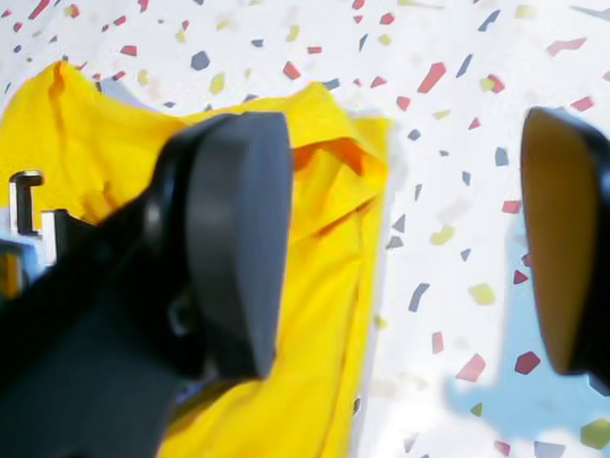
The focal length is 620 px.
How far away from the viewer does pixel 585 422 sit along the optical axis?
24.3 centimetres

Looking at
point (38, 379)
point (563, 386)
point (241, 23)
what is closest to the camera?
point (38, 379)

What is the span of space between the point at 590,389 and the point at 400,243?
4.07 inches

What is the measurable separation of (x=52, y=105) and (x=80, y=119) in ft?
0.09

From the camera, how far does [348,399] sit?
285 mm

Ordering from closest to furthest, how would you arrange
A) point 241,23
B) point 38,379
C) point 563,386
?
1. point 38,379
2. point 563,386
3. point 241,23

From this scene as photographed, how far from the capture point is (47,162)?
0.41 m

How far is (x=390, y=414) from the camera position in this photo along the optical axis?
276 millimetres

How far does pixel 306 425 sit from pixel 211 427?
4.9 centimetres

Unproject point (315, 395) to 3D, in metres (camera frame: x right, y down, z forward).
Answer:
(0.007, 0.073, 0.289)

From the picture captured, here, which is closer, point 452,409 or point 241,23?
point 452,409

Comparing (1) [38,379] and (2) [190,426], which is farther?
(2) [190,426]

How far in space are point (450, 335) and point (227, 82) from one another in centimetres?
19.3

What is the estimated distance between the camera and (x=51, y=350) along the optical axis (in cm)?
6.9

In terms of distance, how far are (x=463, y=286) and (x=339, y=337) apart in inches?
2.41

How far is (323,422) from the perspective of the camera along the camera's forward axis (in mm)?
284

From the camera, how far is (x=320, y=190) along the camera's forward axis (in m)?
0.31

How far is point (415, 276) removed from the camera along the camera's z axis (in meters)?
0.29

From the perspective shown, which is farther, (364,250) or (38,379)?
(364,250)

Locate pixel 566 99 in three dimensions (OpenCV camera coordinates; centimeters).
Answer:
(12.4, -6.1, 27.8)

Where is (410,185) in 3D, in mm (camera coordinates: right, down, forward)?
(52, -22, 301)

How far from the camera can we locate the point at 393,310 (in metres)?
0.29

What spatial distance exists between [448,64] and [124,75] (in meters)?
0.21
